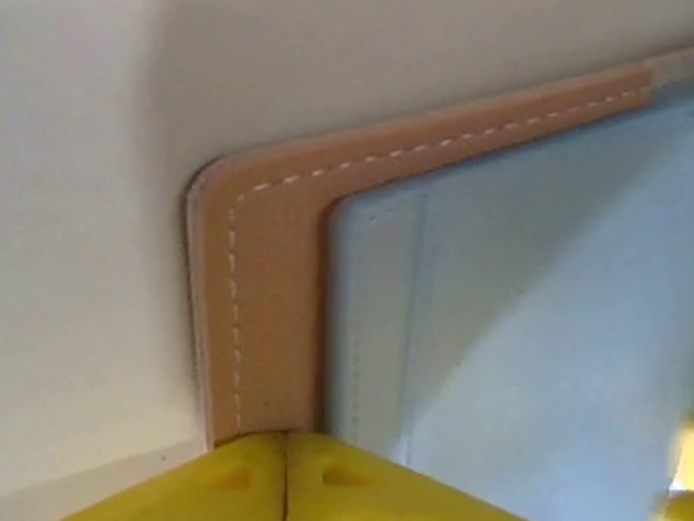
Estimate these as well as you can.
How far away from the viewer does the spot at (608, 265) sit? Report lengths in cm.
About 10.9 cm
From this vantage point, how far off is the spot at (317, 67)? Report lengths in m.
About 0.075 m
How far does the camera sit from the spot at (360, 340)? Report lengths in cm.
About 8.8 cm
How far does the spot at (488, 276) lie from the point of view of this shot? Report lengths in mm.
About 96 mm
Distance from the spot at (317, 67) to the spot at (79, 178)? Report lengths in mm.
About 24 mm
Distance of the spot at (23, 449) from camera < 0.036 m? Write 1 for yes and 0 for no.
0
